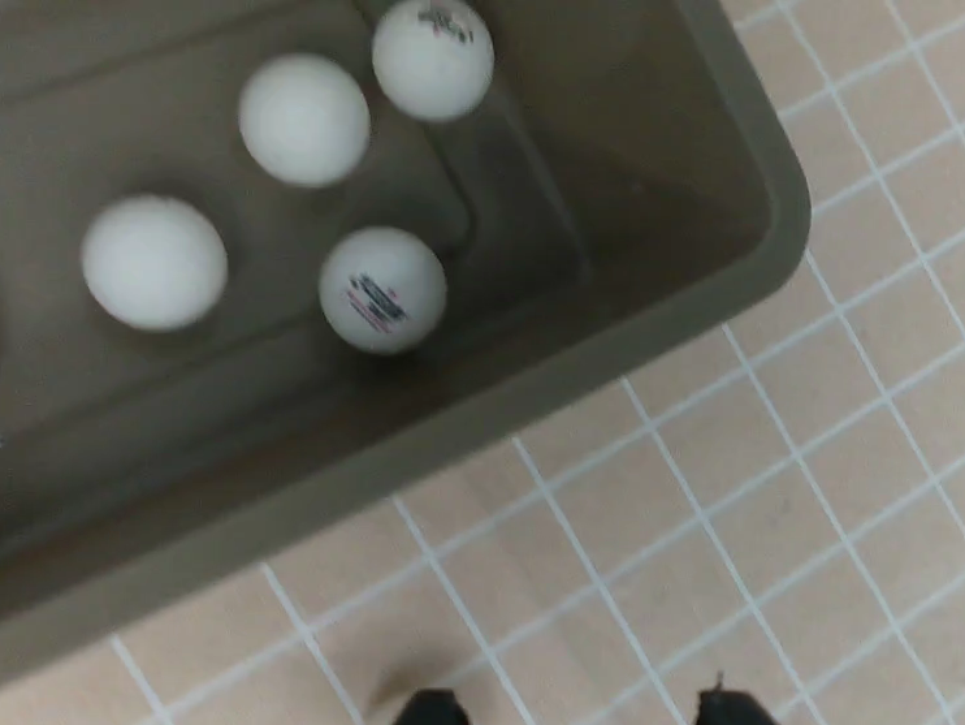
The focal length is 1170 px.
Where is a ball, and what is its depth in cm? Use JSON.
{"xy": [155, 251], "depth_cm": 33.8}
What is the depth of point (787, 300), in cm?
44.9
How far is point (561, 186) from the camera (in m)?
0.415
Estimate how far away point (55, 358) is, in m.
0.354
